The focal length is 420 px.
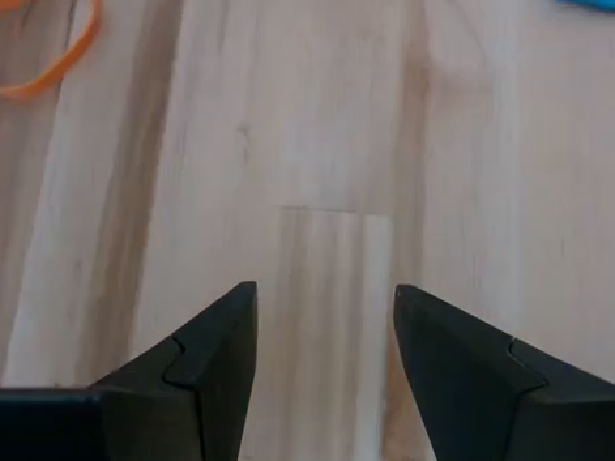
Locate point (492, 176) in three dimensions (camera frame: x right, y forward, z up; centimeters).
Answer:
(6.7, 15.7, 1.9)

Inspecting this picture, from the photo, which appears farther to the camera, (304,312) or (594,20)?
(594,20)

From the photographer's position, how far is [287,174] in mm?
156

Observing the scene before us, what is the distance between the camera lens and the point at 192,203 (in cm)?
15.4

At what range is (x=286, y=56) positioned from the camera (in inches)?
6.49

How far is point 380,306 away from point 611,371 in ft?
0.261

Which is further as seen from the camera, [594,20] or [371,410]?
[594,20]

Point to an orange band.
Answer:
(20,48)

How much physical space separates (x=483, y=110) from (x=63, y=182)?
161mm

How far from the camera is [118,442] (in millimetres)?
36

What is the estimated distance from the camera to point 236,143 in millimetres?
159

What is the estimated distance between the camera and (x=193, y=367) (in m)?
0.064

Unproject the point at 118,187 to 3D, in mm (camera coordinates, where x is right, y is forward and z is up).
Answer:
(-71, 155, 16)

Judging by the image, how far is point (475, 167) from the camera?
158 mm

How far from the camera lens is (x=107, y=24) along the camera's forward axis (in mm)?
167

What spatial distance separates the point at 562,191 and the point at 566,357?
5.8 centimetres

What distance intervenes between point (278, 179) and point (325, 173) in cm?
1.7
